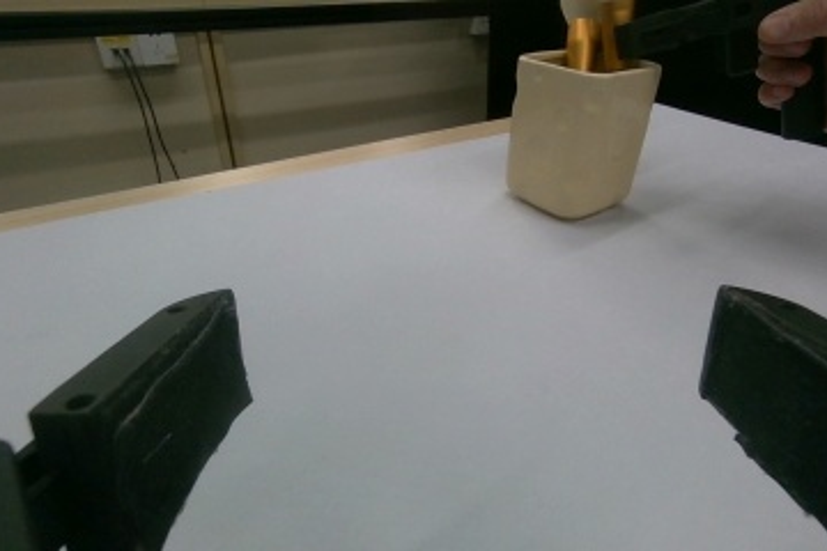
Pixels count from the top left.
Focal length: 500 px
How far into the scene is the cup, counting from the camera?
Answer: 13.3 inches
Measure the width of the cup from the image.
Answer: 3.8 inches
